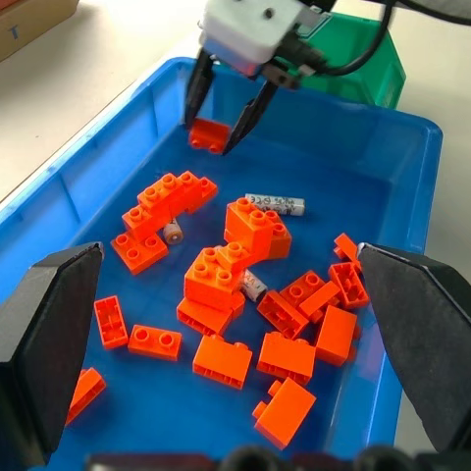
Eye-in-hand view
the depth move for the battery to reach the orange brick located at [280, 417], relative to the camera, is closer
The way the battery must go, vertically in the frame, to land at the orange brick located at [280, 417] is down.
